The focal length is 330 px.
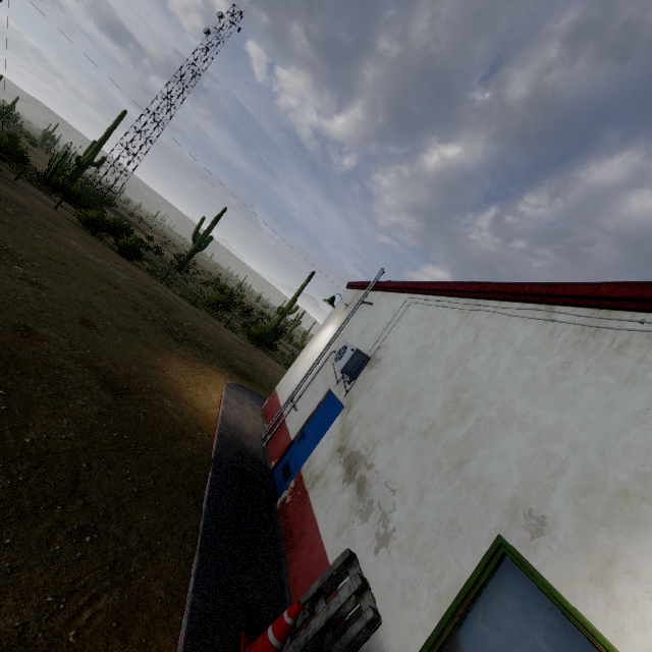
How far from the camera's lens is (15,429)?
3889mm

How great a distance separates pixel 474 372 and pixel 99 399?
5801 mm

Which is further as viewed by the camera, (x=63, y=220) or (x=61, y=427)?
(x=63, y=220)

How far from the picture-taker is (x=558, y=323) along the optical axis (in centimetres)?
345

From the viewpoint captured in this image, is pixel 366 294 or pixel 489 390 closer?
pixel 489 390

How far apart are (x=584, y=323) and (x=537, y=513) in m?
1.86

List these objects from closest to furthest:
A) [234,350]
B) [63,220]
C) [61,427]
[61,427] → [234,350] → [63,220]

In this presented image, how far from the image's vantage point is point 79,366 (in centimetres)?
591

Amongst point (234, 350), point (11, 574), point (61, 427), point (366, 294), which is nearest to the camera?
point (11, 574)

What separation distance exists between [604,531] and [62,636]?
4.00 meters

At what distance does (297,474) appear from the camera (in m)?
6.04

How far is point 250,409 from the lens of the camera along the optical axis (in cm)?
980

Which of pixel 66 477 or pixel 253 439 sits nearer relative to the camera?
pixel 66 477

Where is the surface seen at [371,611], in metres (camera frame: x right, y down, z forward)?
(0.42, 2.67, 3.05)

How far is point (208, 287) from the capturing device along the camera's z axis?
4947cm

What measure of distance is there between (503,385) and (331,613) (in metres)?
2.95

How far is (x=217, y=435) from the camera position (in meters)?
6.96

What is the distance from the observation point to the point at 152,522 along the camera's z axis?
393 centimetres

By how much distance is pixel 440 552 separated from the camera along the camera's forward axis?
301cm

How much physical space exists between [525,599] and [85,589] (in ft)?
11.8

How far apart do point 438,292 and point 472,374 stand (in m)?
2.09

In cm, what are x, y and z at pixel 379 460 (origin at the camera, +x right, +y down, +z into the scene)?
(73, 184, 444)

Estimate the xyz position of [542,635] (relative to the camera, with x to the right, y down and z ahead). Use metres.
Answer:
(1.44, 2.06, 2.17)
